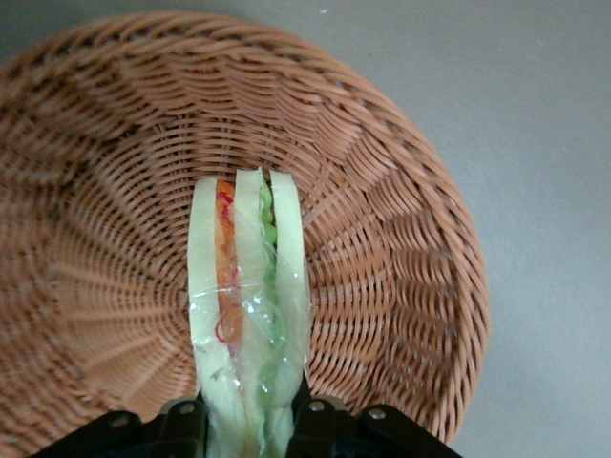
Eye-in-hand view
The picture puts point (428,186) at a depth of 16.3 cm.
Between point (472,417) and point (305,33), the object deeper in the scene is point (472,417).
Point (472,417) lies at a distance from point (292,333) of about 18.3 cm.
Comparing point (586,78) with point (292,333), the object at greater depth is point (586,78).
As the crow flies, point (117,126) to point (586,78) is 25.1 cm.
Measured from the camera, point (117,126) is 19.3 cm away.
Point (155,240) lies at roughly 21.3 cm from the camera.
